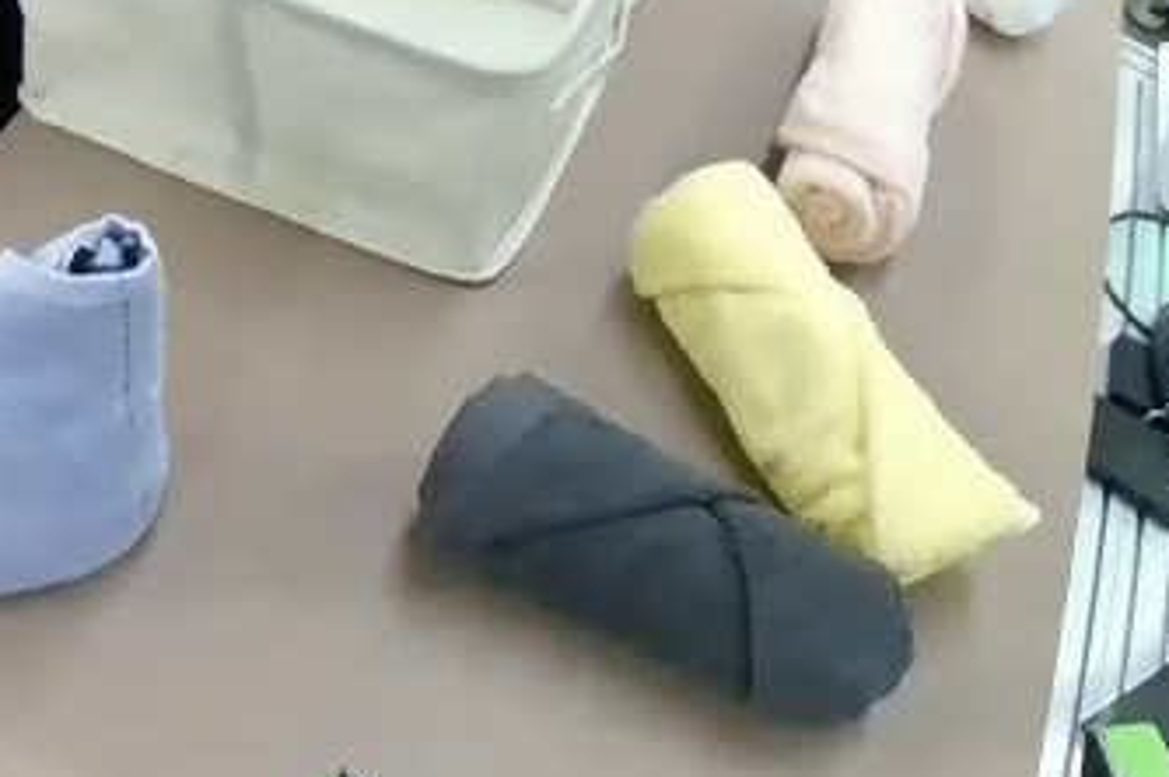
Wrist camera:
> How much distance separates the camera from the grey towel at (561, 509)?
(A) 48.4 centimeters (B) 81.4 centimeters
(A)
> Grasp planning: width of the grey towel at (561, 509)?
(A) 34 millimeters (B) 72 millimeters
(B)
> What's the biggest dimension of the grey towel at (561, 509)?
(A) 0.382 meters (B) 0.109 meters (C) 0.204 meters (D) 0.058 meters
(C)
